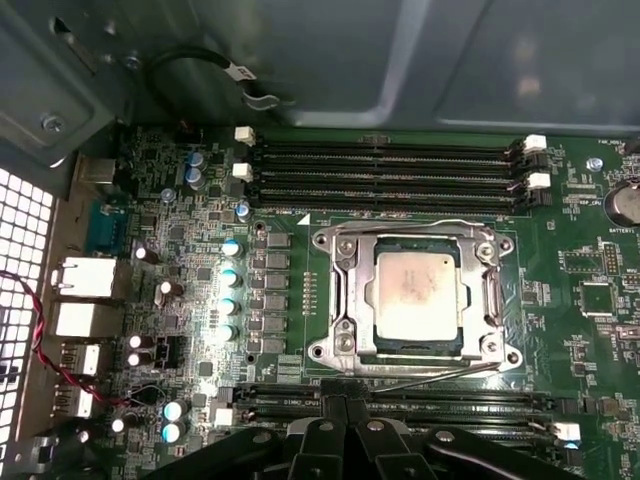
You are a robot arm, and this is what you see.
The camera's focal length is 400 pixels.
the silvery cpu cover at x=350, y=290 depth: 193 millimetres
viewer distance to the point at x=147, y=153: 215 millimetres
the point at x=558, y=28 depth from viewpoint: 146 millimetres
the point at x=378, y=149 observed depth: 210 millimetres
